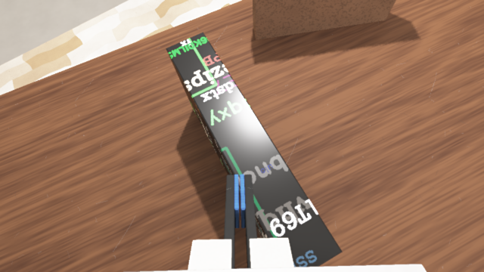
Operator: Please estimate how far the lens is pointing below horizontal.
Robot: 67 degrees
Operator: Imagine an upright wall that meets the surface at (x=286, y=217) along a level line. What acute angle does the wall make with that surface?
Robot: 90 degrees
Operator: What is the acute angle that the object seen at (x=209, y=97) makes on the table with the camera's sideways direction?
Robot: 62 degrees
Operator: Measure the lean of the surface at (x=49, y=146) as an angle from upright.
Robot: 90 degrees
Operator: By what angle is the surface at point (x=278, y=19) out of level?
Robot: 90 degrees
